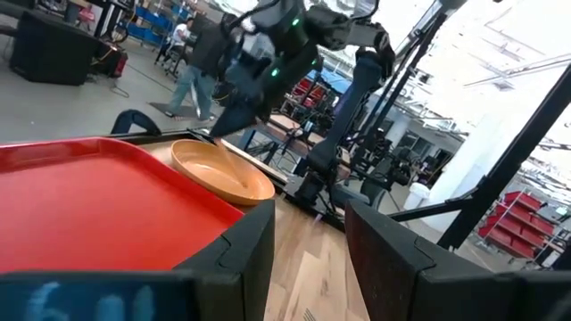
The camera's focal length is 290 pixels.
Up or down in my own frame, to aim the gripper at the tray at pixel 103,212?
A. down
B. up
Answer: A
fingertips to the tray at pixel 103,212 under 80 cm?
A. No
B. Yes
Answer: B
